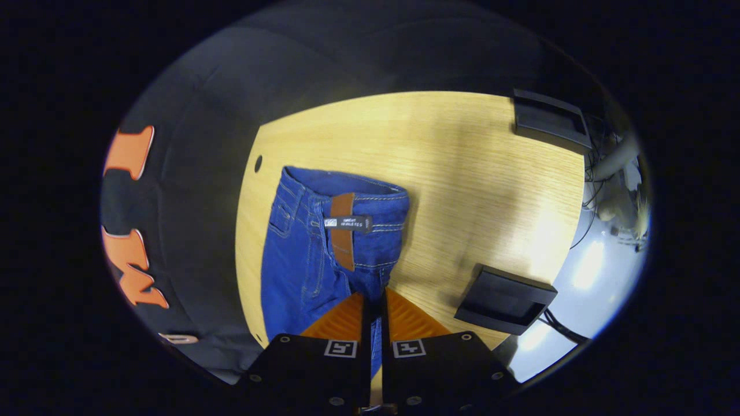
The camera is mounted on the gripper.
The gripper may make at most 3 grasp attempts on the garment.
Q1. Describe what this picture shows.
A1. A fisheye view from a gripper with two orange fingers shows a pair of blue jeans lying on a light wooden table, with black devices along the table's edge.

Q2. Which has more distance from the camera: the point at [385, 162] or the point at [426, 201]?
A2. The point at [385, 162]

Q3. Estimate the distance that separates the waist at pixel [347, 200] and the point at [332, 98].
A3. 23.6 in

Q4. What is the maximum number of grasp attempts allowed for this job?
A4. 3 attempts

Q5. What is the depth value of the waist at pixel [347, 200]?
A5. 5.9 in

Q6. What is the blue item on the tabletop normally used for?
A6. Wearing on the legs

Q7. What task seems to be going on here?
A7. Handling or folding clothing

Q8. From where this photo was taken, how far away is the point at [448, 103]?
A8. 6.0 in

